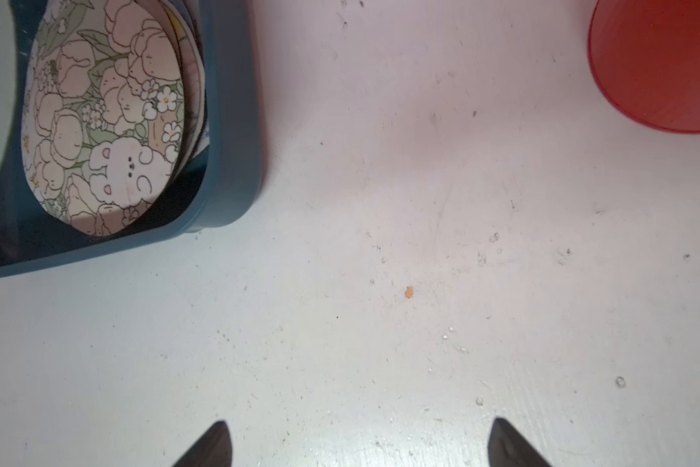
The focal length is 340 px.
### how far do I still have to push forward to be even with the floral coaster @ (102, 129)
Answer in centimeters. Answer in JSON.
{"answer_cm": 22.2}

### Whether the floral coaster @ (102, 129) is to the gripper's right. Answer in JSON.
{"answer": false}

